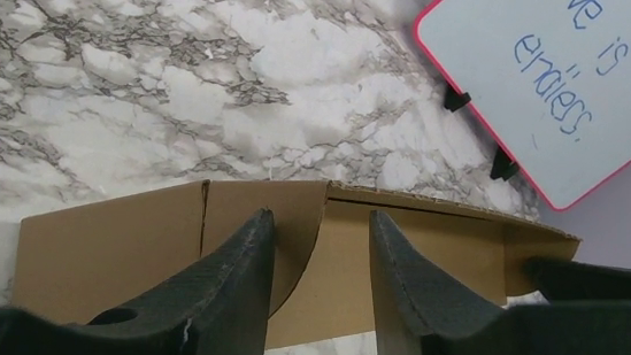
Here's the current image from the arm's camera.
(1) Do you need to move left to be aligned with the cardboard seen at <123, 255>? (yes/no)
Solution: yes
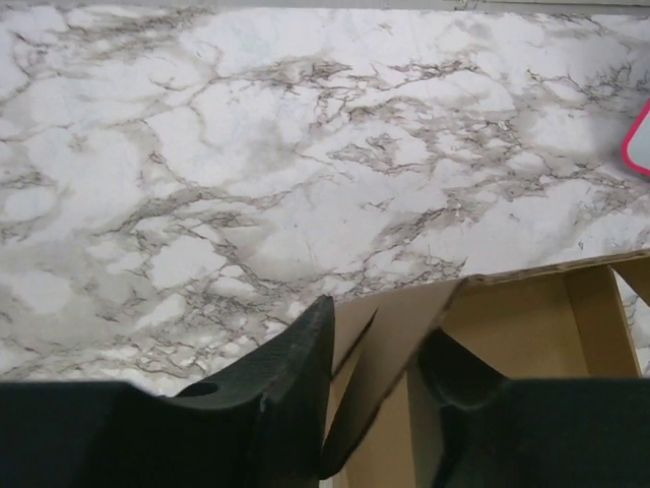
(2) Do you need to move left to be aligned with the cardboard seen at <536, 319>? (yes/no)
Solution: no
